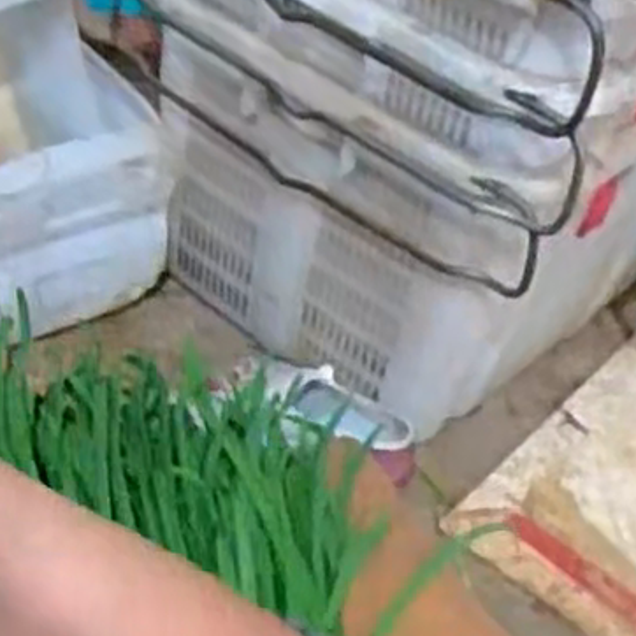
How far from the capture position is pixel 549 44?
90.2cm

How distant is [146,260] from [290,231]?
0.531ft

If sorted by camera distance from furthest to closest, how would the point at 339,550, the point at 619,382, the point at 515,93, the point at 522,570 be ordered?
the point at 619,382 > the point at 522,570 > the point at 515,93 > the point at 339,550

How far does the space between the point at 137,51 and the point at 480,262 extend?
406 mm

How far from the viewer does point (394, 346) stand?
1.131 meters

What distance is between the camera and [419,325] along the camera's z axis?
1114 millimetres

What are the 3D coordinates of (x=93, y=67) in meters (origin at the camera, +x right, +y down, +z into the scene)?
(-0.227, -0.253, 1.218)

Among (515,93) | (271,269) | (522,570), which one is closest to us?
(515,93)

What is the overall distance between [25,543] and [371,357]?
2.719 feet

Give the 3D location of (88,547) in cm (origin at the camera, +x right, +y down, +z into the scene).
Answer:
(-6.9, 6.9, 35.4)

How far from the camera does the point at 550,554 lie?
1.117 m

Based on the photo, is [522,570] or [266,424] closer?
[266,424]

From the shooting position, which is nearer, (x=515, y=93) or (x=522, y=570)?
(x=515, y=93)

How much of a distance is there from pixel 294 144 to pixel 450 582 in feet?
1.806

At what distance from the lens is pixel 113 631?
360mm

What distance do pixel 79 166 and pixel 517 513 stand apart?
0.520 meters

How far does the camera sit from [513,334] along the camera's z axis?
1.140m

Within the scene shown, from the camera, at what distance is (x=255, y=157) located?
1.146 metres

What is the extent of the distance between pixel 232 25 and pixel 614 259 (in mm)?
429

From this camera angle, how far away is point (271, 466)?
2.153 feet

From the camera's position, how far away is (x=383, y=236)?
107.9cm

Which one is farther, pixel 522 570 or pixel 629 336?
pixel 629 336

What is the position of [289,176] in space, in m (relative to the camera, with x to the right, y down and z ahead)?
(-0.028, -0.130, 1.129)
